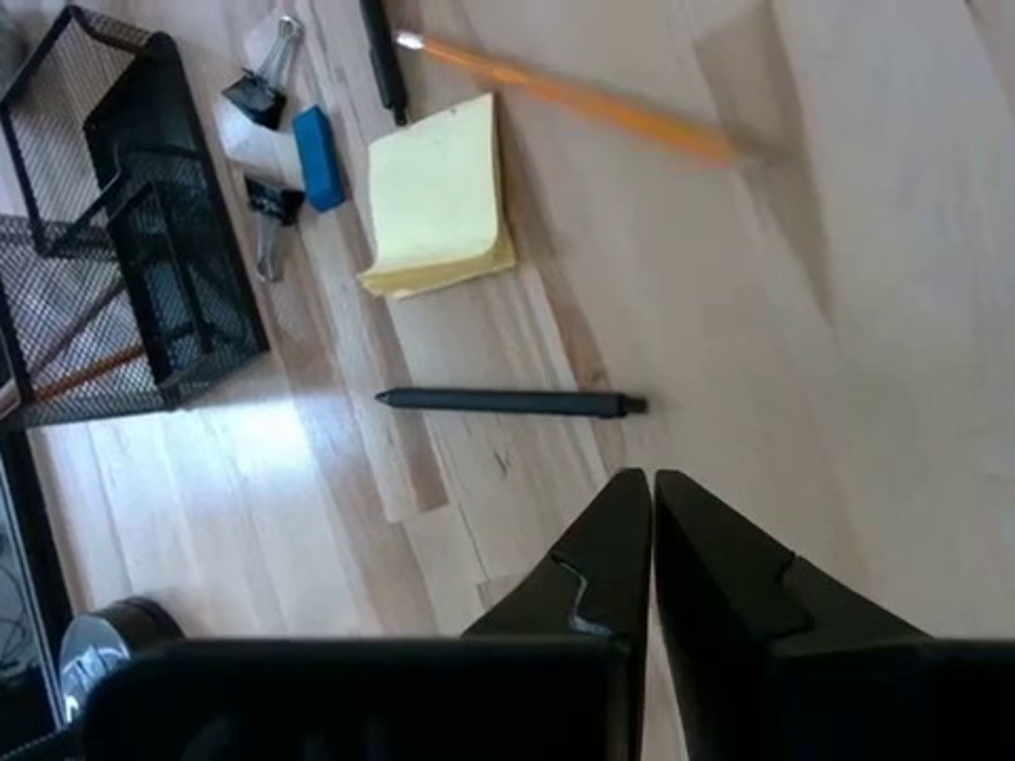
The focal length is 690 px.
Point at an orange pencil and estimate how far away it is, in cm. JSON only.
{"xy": [652, 125], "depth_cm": 26.2}
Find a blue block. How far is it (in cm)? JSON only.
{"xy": [324, 182], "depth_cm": 34.2}
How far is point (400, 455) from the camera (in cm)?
34.0
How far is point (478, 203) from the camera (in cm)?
29.5
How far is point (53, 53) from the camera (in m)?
0.45
